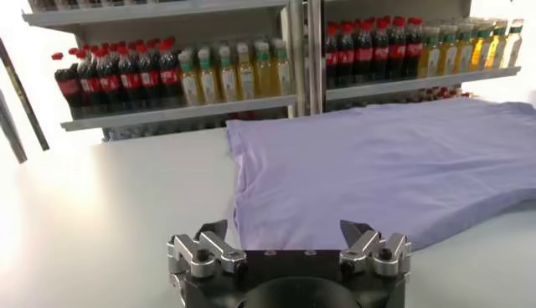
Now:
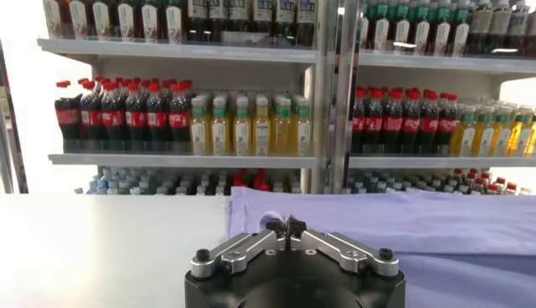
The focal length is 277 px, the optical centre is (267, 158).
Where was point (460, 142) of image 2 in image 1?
[426, 64]
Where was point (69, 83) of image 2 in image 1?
[62, 54]
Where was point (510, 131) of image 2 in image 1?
[472, 48]
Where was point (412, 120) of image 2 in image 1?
[381, 49]
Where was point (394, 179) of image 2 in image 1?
hidden
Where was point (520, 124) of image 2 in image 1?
[481, 39]
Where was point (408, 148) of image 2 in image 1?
[379, 75]
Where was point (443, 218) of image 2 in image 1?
[382, 121]
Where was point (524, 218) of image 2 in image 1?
[441, 113]
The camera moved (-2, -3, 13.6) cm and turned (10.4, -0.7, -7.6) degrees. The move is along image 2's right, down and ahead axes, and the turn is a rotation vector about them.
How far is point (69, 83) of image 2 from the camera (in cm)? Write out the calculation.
Match in image 1: (62, 54)
Lens distortion: small
Without the rotation = (62, 54) rotated by (-10.4, 0.7, 7.6) degrees = (90, 85)
Parallax in x = 90 - 69 = 21 px
Pixels from centre = 90 - 267 = -177 px
Depth = (focal length · move right - pixels from centre · move ahead) / parallax = (277 · (-2) - (-177) · 13.6) / 21 = (-554 - (-2407.2)) / 21 = 1853.2 / 21 = 88.2 cm
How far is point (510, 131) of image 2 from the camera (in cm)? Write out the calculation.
Match in image 1: (472, 48)
Lens distortion: small
Without the rotation = (472, 48) rotated by (-10.4, 0.7, 7.6) degrees = (477, 129)
Parallax in x = 477 - 510 = -33 px
Pixels from centre = 477 - 267 = 210 px
Depth = (focal length · move right - pixels from centre · move ahead) / parallax = (277 · (-2) - 210 · 13.6) / (-33) = (-554 - 2856) / (-33) = -3410 / (-33) = 103.3 cm
